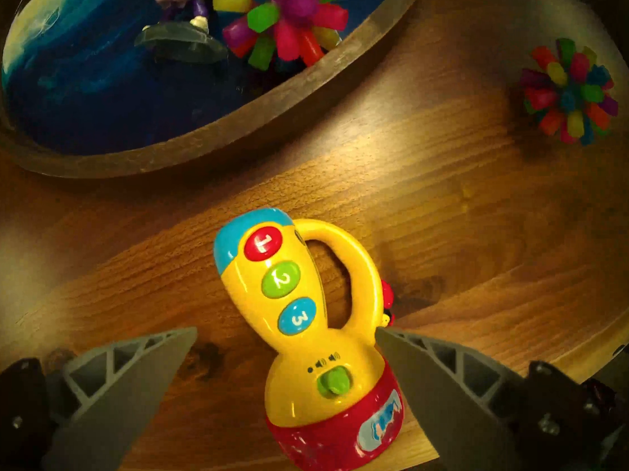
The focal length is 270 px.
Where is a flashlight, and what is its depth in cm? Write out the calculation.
Location: (299, 328)
Edges: (278, 209), (361, 465)
Size in pixels = √((361 - 278)² + (465 - 209)²) = 269 px
True size ≈ 13.8 cm
Distance from the camera = focal length · true size / size in pixels = 270 · 13.8 / 269 = 13.9 cm
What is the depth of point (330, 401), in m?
0.124
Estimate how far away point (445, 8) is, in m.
0.160
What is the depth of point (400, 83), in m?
0.172
